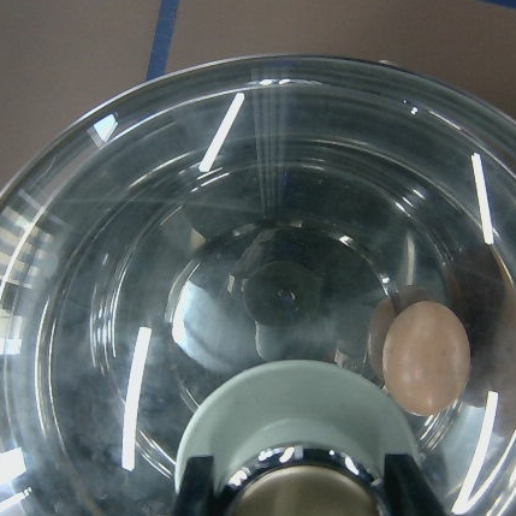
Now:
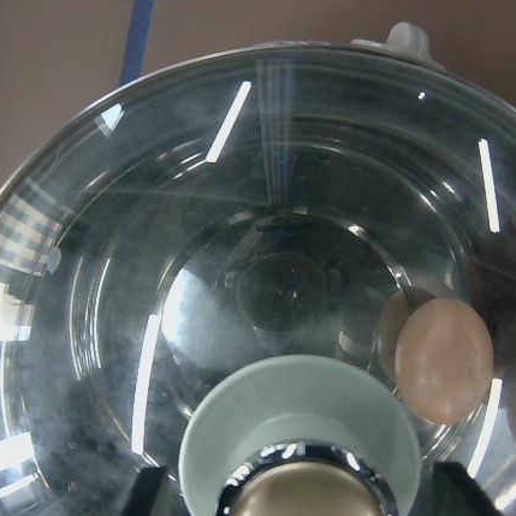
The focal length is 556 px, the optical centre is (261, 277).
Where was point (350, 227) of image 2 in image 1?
[342, 239]
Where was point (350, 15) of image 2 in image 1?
[346, 51]
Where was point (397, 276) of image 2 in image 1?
[384, 282]
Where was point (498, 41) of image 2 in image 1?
[478, 74]
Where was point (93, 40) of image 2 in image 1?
[118, 73]
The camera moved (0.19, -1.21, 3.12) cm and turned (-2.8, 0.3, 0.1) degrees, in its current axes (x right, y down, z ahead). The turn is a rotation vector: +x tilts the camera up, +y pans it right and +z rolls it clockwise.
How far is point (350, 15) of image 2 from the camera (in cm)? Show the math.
Match in image 1: (346, 51)
Lens distortion: small
Corrected for the turn = (346, 51) rotated by (2.8, -0.3, -0.1) degrees = (344, 19)
Disparity in x = 344 - 350 = -6 px, too small to triangulate
Depth ~ 28.7 cm
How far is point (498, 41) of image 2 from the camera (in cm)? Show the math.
Match in image 1: (478, 74)
Lens distortion: small
Corrected for the turn = (478, 74) rotated by (2.8, -0.3, -0.1) degrees = (478, 43)
Disparity in x = 478 - 498 = -20 px
Pixels from centre = 478 - 261 = 217 px
Depth = (focal length * move right - pixels from centre * move ahead) / disparity = (556 * 0.19 - 217 * 3.12) / (-20) = (105.64 - 677.04) / (-20) = -571.4 / (-20) = 28.6 cm
